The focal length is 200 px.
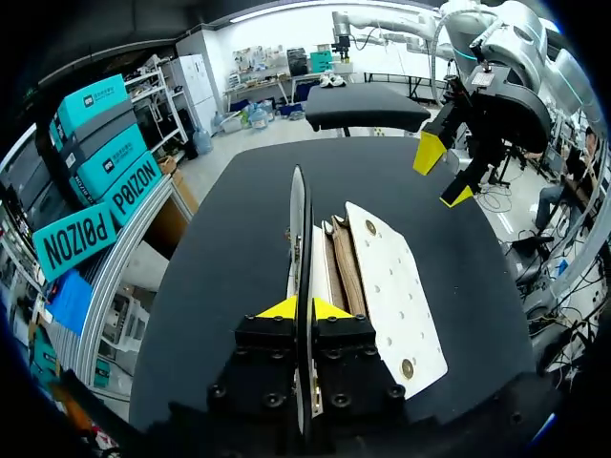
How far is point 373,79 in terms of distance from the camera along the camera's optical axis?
11.292ft

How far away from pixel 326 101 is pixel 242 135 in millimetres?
2743

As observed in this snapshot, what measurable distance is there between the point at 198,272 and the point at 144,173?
67.7cm

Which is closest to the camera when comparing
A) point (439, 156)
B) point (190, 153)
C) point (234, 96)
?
point (439, 156)

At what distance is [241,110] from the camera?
3852mm

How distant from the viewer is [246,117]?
11.606ft

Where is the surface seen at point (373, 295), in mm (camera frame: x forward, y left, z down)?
(151, -56, 55)

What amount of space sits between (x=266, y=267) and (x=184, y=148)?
3.78m

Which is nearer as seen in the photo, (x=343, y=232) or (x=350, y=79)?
(x=343, y=232)

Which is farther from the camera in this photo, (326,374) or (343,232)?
(343,232)

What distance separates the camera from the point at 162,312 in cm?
29.1

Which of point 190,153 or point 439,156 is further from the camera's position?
point 190,153

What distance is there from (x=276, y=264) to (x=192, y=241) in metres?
0.22

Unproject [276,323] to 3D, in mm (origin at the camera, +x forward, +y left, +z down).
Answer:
(84, 13, 44)

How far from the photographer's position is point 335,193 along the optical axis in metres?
0.45

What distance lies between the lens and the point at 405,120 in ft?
2.90

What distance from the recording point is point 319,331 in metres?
0.08

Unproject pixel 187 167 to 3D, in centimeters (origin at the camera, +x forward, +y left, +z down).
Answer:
(288.2, 197.5, -101.4)

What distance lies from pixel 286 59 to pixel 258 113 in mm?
1698

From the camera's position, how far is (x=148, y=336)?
0.26 metres

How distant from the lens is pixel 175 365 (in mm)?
219

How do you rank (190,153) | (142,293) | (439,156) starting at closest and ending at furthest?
(439,156), (142,293), (190,153)

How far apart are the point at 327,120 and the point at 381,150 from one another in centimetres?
51.8
